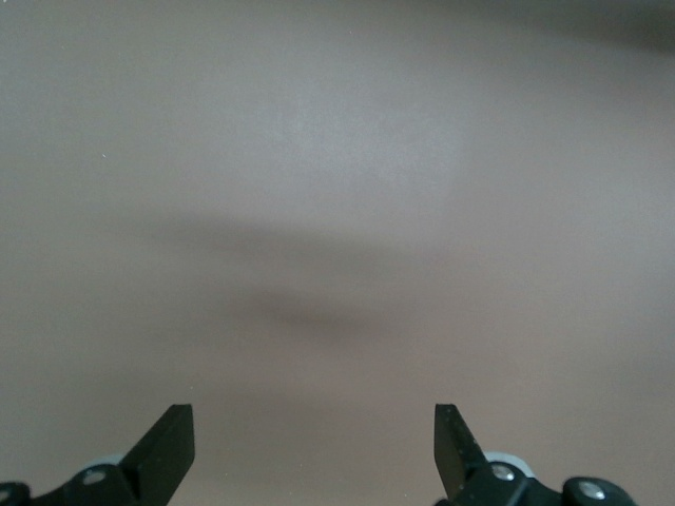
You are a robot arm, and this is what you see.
The camera sees the surface at (173, 385) at a depth of 49.6 cm.
The distance between the lens and the surface at (115, 431) is 50.3 cm.
Looking through the camera, the surface at (602, 134) is about 46.7 cm away.
The surface at (292, 191) sits 46.1 cm from the camera.
